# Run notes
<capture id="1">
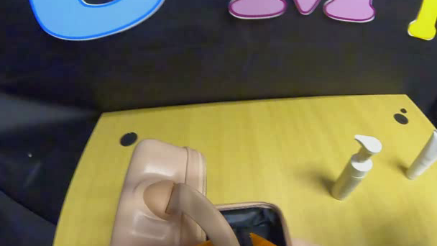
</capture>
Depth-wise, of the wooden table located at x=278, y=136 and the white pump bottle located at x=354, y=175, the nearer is the white pump bottle.
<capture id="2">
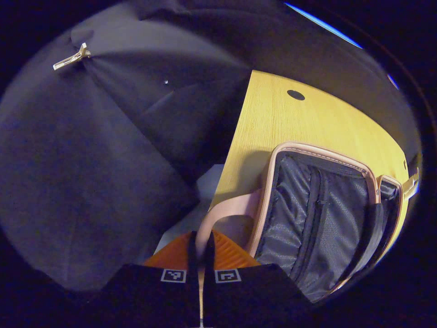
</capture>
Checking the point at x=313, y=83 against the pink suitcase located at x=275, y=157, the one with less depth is the pink suitcase located at x=275, y=157.
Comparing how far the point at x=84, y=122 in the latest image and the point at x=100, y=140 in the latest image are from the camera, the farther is the point at x=100, y=140 in the latest image.
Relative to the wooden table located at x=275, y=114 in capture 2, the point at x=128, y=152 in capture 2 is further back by 6.5 centimeters.
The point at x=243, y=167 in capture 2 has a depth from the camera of 24.5 centimeters.
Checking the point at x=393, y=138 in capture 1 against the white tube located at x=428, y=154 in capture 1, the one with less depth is the white tube located at x=428, y=154 in capture 1.
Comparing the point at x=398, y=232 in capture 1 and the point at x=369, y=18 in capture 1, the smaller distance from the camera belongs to the point at x=398, y=232 in capture 1.
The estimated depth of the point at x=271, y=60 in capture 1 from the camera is 55.1 centimeters.
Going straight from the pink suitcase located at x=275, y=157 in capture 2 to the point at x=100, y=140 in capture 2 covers 40.0 centimeters.
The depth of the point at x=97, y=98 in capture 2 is 23.9 centimeters.
